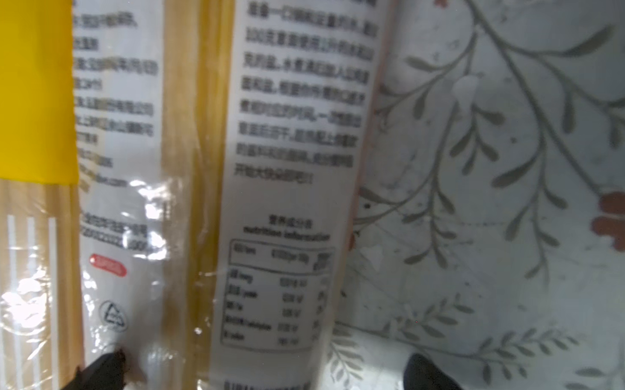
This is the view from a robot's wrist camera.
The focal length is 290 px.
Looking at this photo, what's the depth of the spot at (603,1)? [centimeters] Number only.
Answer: 8.7
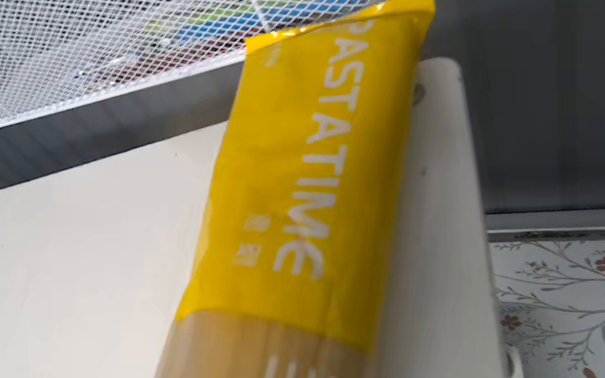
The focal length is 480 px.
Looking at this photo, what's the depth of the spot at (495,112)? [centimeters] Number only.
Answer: 50.2
